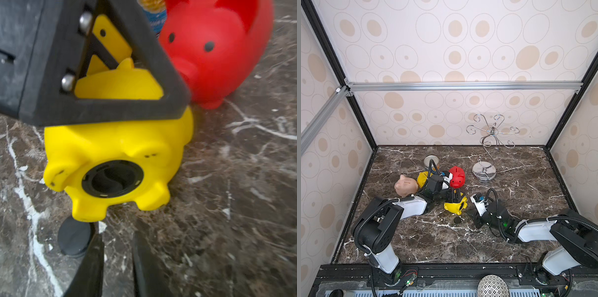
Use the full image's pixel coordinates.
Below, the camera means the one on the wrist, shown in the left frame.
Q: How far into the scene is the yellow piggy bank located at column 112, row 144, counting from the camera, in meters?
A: Roughly 0.095 m
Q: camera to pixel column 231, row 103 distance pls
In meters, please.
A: Roughly 0.225 m
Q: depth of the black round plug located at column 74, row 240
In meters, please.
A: Roughly 0.141 m
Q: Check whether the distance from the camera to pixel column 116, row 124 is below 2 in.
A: No
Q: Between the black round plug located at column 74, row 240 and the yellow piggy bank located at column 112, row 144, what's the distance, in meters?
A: Roughly 0.104 m
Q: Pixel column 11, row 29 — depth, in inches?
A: Roughly 2.2 in
